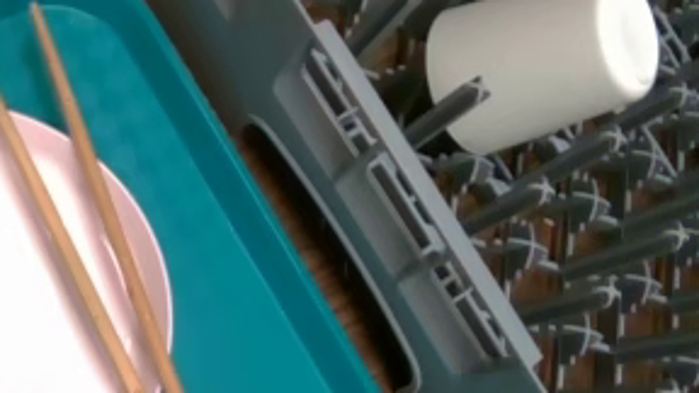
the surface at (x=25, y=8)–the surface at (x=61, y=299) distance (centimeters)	14.3
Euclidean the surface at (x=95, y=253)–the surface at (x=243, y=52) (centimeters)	11.4
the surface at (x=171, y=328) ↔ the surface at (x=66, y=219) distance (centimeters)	6.9
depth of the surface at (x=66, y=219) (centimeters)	34.5
